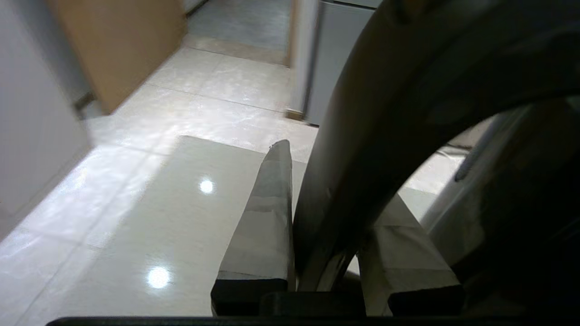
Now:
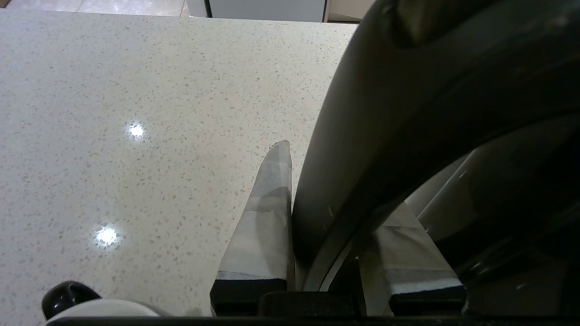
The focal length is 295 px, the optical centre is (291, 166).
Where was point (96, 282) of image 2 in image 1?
out of view
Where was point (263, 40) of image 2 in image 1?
[414, 196]
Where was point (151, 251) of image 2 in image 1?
out of view
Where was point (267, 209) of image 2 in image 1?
on the gripper
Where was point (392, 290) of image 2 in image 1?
on the gripper
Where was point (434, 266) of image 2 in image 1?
on the gripper
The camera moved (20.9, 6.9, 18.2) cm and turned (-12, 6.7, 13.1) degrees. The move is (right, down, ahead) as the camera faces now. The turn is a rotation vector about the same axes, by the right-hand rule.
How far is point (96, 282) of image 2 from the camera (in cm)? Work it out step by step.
Same point in image 1: out of view, so can't triangulate
Depth by eye ≈ 25.0 cm
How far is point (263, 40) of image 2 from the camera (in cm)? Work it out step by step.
Same point in image 1: (414, 196)
Lens distortion: small
With the camera's turn undone = (414, 196) rotated by (12, -6.7, -13.1) degrees = (373, 110)
Parallax in x = 373 − 263 = 110 px
Pixels from centre = 373 − 291 = 82 px
Depth = (focal length × move right − pixels from centre × move ahead) / parallax = (295 × 20.9 − 82 × 18.2) / 110 = (6165.5 − 1492.4) / 110 = 4673.1 / 110 = 42.5 cm
